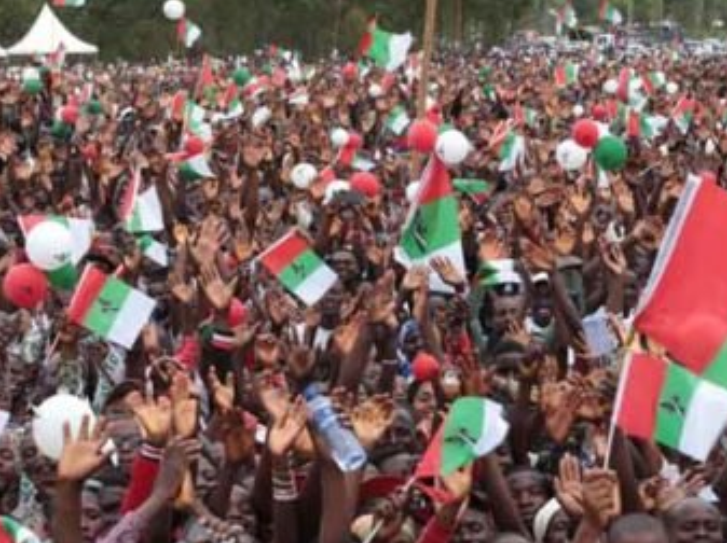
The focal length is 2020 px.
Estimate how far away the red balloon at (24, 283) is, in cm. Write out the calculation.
Edges: (24, 262), (24, 309)
Physical size: about 21.0 cm
Size in pixels = 309 - 262 = 47 px
Depth = focal length * physical size / size in pixels = 2020 * 21.0 / 47 = 902.6 cm
